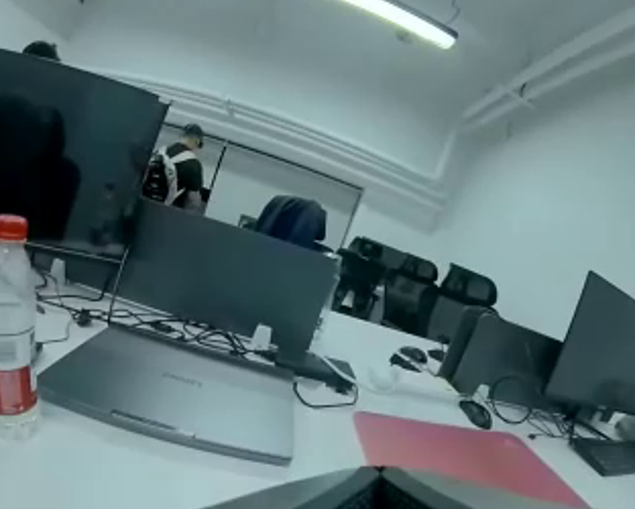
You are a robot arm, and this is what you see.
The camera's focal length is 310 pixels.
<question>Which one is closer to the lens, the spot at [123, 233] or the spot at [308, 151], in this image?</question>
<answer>spot at [123, 233]</answer>
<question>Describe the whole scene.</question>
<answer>White desks hold a closed grey laptop, a bottle with a red cap, several dark monitors, tangled cables and a pinkish-red mat. Behind them are black office chairs and a person wearing a cap and a backpack. The walls are white, with pipes running along them and a bright light overhead.</answer>
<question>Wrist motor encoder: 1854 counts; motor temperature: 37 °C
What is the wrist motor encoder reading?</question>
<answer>1854 counts</answer>
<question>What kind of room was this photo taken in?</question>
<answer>An office or computer workroom</answer>
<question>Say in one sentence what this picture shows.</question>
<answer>A tilted view of a white desk with a closed laptop, a plastic bottle, monitors and a pinkish-red mat, with people and office chairs in the background.</answer>
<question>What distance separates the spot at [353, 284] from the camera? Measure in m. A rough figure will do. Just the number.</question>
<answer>2.9</answer>
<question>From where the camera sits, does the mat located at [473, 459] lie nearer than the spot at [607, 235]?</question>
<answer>Yes</answer>
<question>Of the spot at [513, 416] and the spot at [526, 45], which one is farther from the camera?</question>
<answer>spot at [526, 45]</answer>
